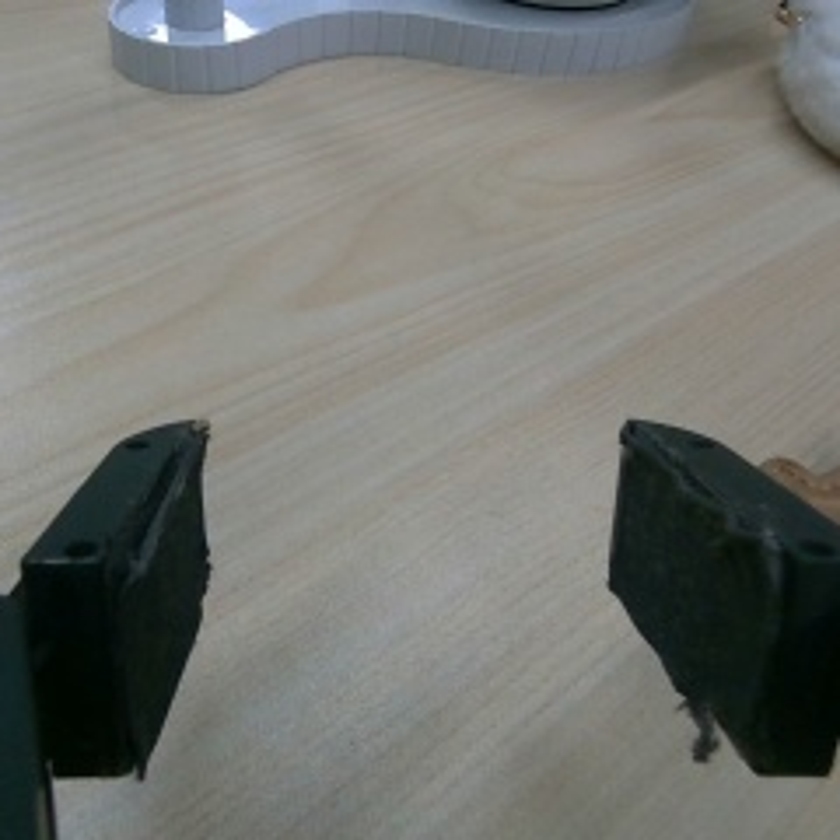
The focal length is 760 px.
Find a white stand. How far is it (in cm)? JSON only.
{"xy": [194, 43], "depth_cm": 24.3}
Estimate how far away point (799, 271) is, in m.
0.206
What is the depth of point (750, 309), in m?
0.193
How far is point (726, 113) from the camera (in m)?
0.267
